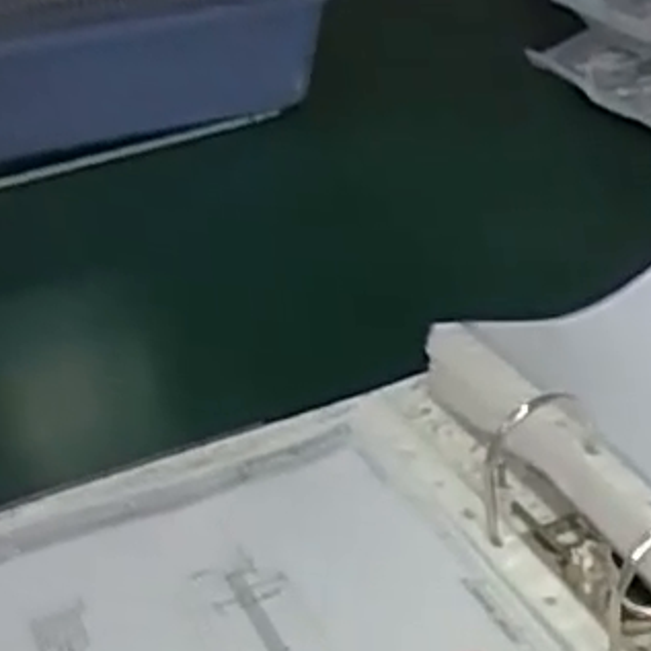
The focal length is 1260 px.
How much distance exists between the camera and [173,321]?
2.785 feet

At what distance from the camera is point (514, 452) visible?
1.729ft

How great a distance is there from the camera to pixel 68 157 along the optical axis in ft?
2.65

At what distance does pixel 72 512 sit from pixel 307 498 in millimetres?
97

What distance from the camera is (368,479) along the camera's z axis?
20.96 inches

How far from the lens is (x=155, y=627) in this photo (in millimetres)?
468

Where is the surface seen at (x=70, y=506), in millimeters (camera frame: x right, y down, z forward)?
(-107, 76, 529)

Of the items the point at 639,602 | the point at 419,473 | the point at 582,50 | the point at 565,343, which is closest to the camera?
the point at 639,602

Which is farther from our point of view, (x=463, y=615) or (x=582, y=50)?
(x=582, y=50)

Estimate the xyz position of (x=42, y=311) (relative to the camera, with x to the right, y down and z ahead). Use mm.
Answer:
(-188, -9, 845)

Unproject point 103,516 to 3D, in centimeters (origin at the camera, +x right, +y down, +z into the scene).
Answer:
(-9.2, 7.9, 52.4)

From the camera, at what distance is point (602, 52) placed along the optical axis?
0.82m

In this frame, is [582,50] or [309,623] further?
[582,50]

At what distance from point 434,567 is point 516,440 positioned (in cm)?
6.7

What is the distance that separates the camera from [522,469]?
53.1 centimetres

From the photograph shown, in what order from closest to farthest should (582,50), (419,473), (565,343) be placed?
(419,473) < (565,343) < (582,50)

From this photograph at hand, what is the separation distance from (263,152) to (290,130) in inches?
0.93

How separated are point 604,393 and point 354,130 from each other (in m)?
0.35

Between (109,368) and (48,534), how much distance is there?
1.152 feet

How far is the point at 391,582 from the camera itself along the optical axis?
0.48 m

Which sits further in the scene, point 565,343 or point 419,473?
point 565,343

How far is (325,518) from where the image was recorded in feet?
1.69

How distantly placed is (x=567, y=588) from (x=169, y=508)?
6.59 inches
